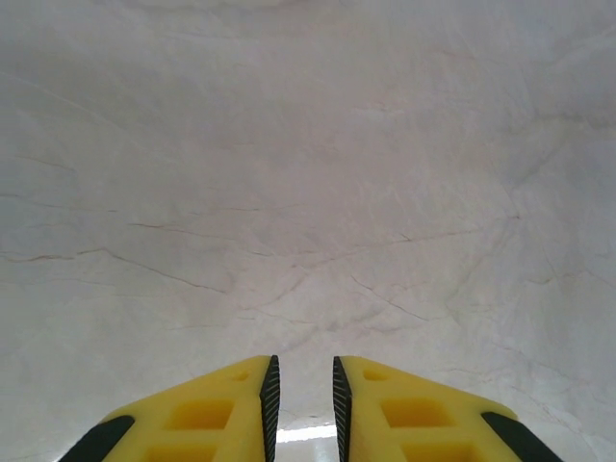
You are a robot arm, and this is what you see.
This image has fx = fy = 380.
**How far does point (197, 314) lie from the point of view of this shot?**
Approx. 7.2in.

**Point (589, 281) farther than point (350, 402) by?**
Approx. 8.6in.

**Point (352, 67): how much farther than point (96, 316)?**
Approx. 2.2in.

**From where this photo was taken, how far away is point (442, 280)?**
Approx. 9.4in.

**Give an estimate of the distance between point (197, 314) and point (106, 272).**
Approx. 1.8in.

**Could you tell me how far apart point (589, 281) and point (350, 402) really are?**
Approx. 12.1in.

**Compute the depth of point (106, 272) in camera coordinates.**
Approx. 6.6in.

